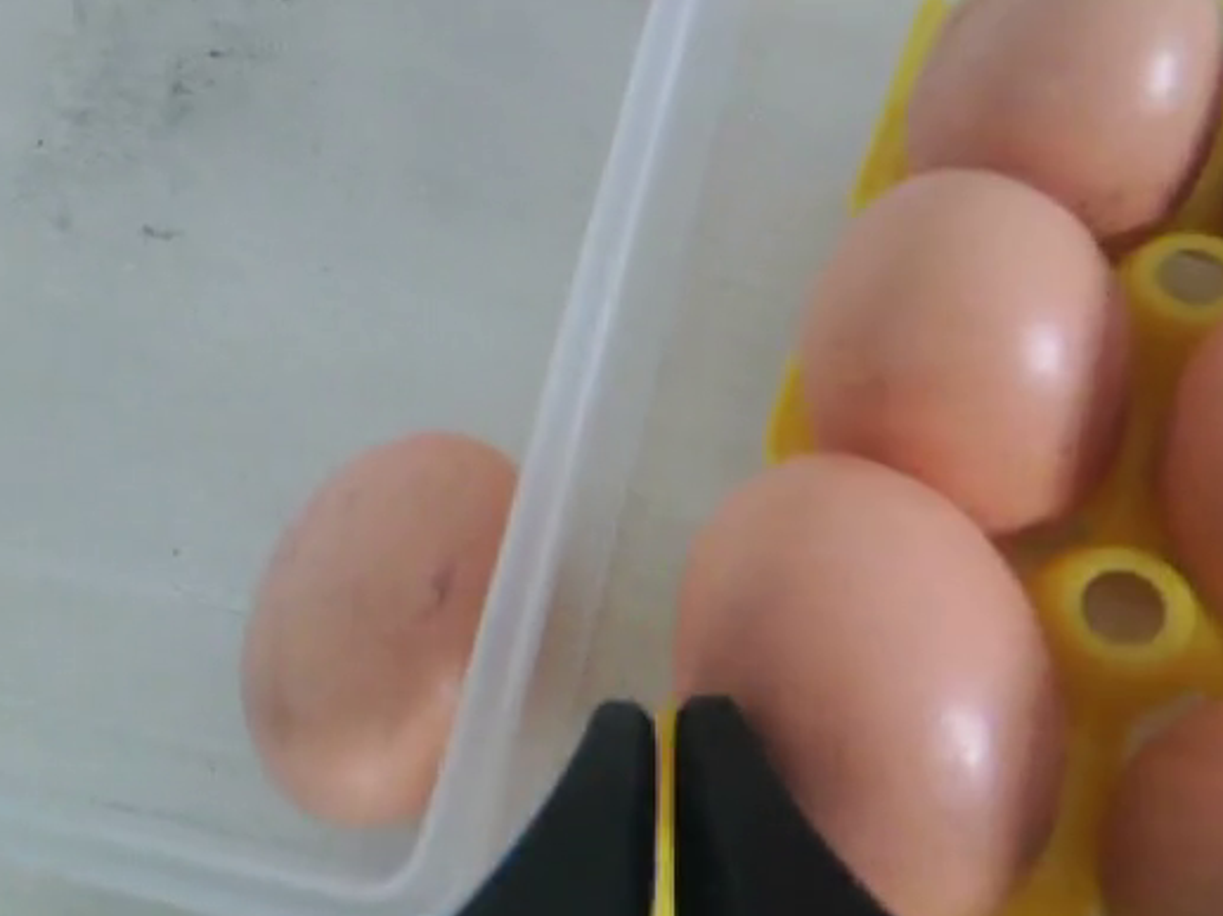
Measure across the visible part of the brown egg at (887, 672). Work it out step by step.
Physical size ~ 4.9 cm
Edges: (723, 504), (1047, 836)
Size in pixels = sqrt((1047 - 723)**2 + (836 - 504)**2) = 464 px
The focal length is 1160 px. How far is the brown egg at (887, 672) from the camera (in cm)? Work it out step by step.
Distance = focal length * physical size / size in pixels = 1160 * 4.9 / 464 = 12.2 cm
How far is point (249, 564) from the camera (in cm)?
21.1
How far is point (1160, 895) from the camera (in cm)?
12.0
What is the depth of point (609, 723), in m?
0.11
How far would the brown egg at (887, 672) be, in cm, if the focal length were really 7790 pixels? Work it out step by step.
Distance = focal length * physical size / size in pixels = 7790 * 4.9 / 464 = 82.3 cm
